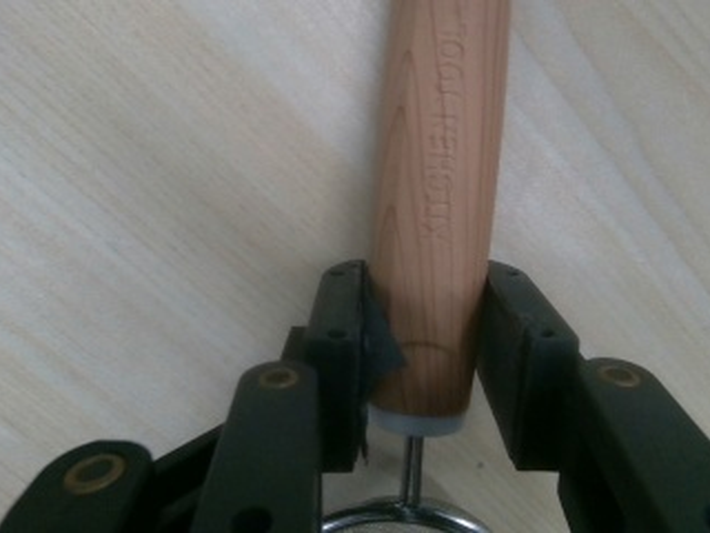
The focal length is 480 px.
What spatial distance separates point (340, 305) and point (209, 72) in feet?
0.21

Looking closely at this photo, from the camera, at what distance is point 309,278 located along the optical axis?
0.379 feet

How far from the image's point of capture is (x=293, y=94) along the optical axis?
0.11m

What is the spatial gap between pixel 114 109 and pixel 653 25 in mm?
125

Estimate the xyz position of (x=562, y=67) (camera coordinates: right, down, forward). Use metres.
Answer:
(0.049, -0.047, 0.112)

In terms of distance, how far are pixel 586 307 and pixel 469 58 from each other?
7.3 centimetres

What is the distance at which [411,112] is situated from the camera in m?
0.08

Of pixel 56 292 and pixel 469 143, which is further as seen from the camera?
pixel 56 292

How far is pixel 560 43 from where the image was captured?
0.11 metres

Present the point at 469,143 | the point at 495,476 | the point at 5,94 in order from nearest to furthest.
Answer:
the point at 469,143
the point at 5,94
the point at 495,476

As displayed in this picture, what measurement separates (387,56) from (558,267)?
0.216 feet

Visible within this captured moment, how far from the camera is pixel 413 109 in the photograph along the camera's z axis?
83 millimetres

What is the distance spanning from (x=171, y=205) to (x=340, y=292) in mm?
50

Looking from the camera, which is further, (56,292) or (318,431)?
(56,292)

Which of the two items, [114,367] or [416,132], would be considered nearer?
[416,132]

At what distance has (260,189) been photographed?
111 millimetres

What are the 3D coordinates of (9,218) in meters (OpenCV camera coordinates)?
(-0.076, -0.011, 0.109)

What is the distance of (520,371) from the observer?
0.07m

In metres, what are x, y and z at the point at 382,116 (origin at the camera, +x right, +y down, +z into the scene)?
(0.006, -0.031, 0.100)

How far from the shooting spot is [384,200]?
88 millimetres

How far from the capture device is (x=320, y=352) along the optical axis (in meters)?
0.07

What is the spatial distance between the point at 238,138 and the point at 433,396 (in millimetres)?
70

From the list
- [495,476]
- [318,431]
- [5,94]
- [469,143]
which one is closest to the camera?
[318,431]
